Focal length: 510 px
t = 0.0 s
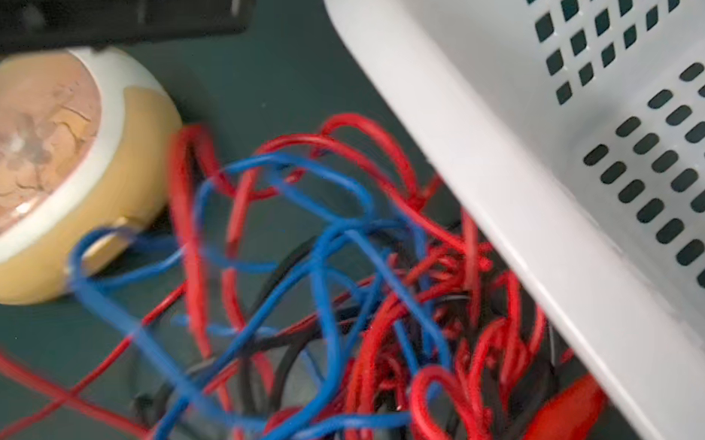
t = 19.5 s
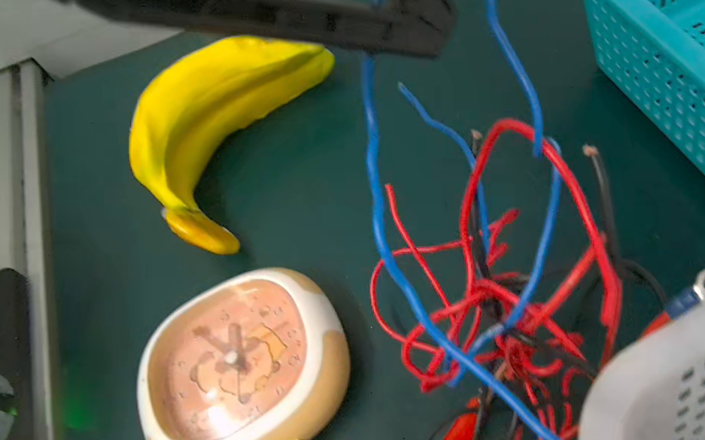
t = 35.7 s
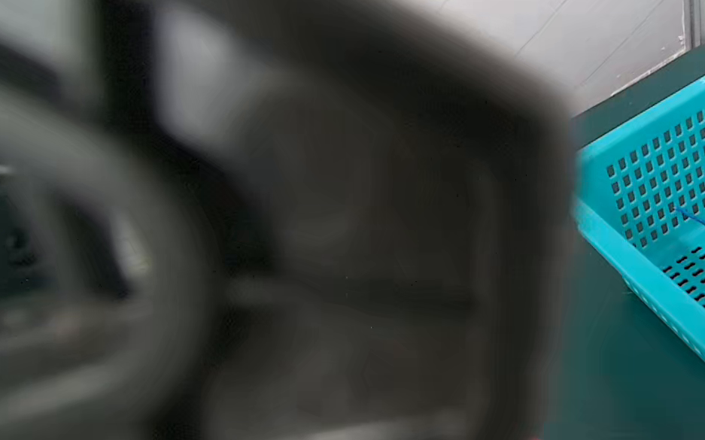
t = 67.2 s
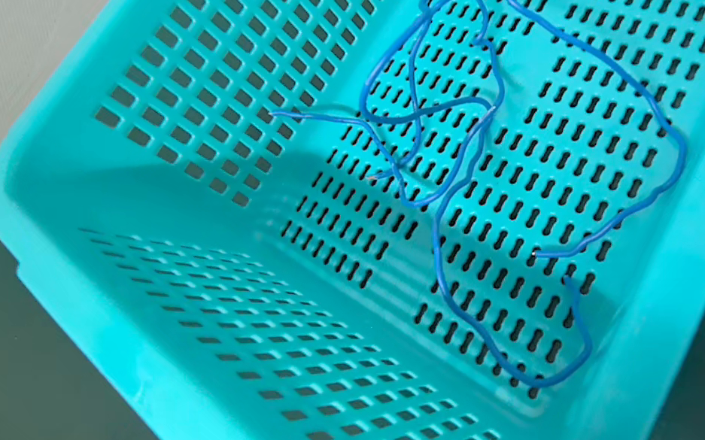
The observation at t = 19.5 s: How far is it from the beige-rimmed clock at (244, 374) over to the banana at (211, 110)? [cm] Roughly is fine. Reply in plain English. I'd say 19 centimeters.
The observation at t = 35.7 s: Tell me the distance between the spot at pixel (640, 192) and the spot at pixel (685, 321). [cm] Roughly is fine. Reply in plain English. 16 centimeters or so.
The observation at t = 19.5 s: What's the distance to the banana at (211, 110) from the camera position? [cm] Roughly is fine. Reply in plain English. About 40 centimeters from the camera.
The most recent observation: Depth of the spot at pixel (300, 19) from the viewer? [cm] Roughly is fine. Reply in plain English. 29 centimeters from the camera.
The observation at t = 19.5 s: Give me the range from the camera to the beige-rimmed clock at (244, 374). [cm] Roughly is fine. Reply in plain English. The beige-rimmed clock at (244, 374) sits about 29 centimeters away.
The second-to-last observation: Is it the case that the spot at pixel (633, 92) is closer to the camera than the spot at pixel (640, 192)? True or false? False
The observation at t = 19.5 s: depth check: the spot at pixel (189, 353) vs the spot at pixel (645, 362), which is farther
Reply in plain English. I'd go with the spot at pixel (189, 353).
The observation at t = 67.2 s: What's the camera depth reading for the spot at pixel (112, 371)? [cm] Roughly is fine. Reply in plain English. It's 17 centimeters away.
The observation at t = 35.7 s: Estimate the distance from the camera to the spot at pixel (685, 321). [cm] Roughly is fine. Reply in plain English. Roughly 22 centimeters.
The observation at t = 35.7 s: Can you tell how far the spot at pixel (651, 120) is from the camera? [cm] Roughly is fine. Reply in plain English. It's roughly 33 centimeters from the lens.
